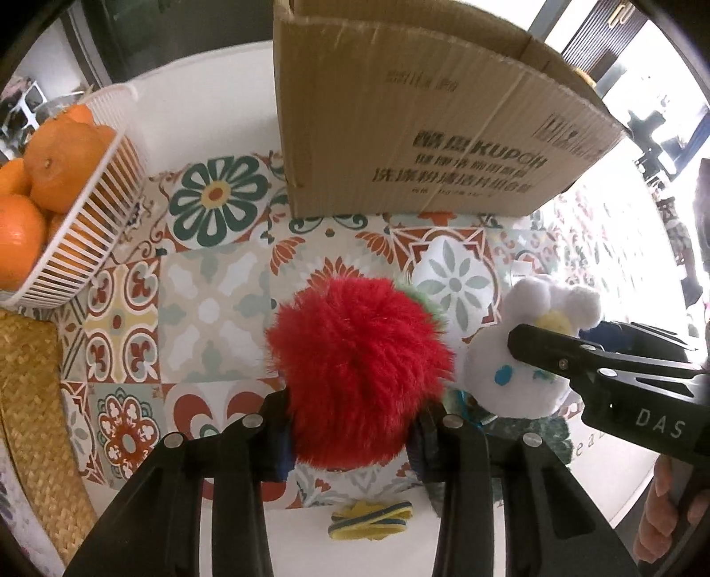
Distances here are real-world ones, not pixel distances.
### how far away is the point at x=404, y=381 from the point at x=549, y=116
6.2in

### Are the camera and the point at x=302, y=311 more than 6in apart? True or false?
False

### Identify whichever of the patterned tablecloth at x=209, y=306 and the point at x=373, y=113 lies farther from the camera. Answer 'N/A' if you can't see it.
The patterned tablecloth at x=209, y=306

